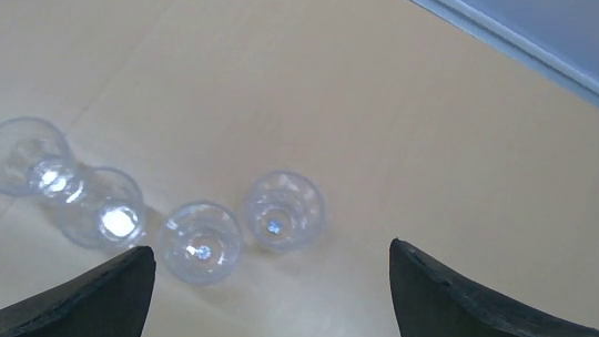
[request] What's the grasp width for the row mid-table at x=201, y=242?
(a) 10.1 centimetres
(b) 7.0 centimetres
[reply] (b) 7.0 centimetres
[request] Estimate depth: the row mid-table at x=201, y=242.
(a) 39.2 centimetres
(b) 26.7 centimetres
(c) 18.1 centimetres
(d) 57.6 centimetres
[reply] (a) 39.2 centimetres
